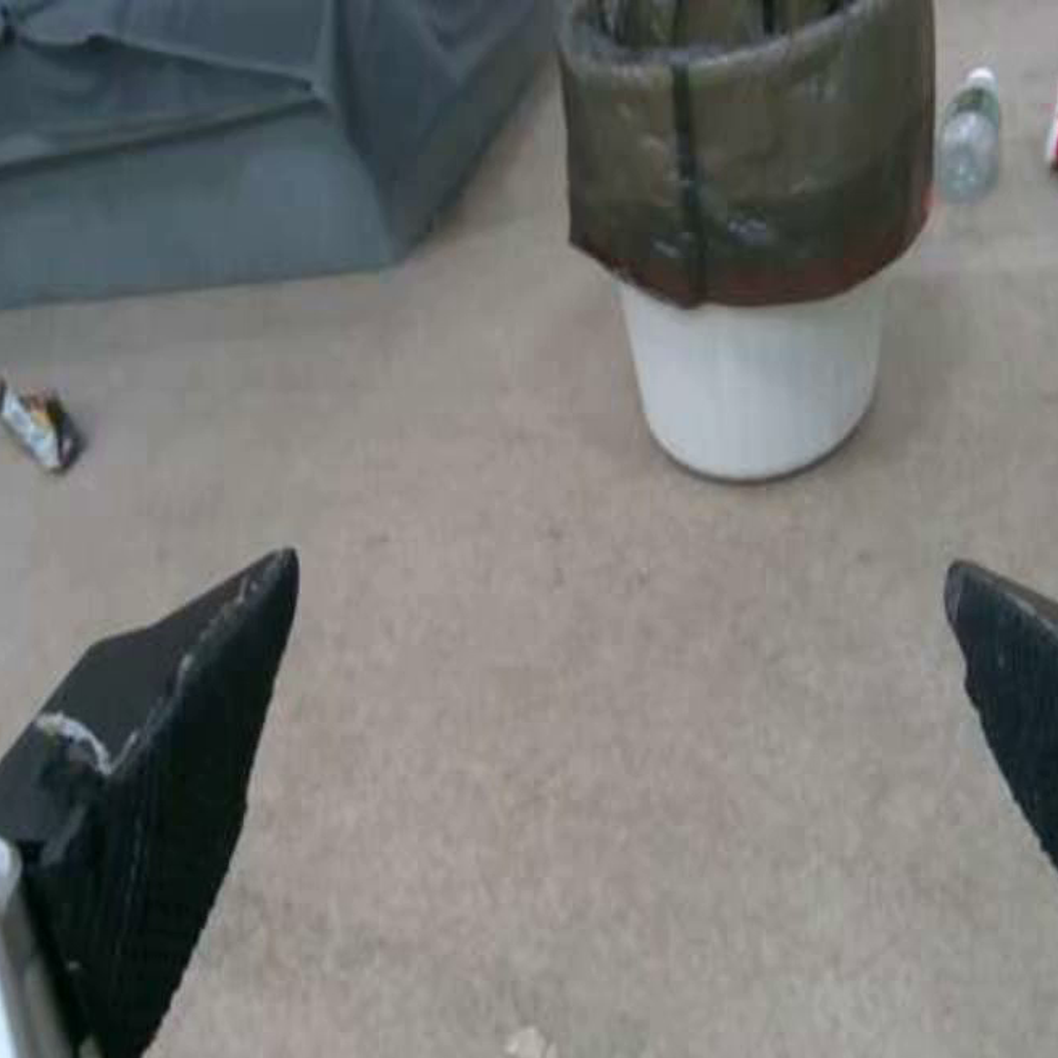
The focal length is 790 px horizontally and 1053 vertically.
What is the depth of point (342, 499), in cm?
75.2
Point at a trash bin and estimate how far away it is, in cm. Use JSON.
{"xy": [745, 134], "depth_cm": 46.5}
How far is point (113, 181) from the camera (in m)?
1.109
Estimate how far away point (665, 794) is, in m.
0.479
